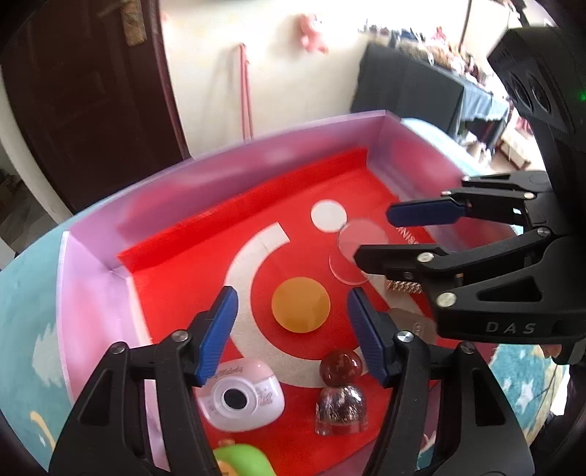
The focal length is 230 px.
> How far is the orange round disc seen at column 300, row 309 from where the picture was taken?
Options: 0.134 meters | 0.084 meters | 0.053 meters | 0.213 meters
0.134 meters
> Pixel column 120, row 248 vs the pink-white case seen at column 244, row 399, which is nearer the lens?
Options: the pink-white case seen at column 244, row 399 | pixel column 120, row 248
the pink-white case seen at column 244, row 399
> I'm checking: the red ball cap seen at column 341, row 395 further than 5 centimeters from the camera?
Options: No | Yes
Yes
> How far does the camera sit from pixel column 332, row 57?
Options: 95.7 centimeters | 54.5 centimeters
95.7 centimeters
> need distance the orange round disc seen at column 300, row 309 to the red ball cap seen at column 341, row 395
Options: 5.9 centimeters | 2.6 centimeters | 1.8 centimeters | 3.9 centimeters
5.9 centimeters
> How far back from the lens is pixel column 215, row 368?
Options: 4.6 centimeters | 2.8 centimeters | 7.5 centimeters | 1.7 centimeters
7.5 centimeters
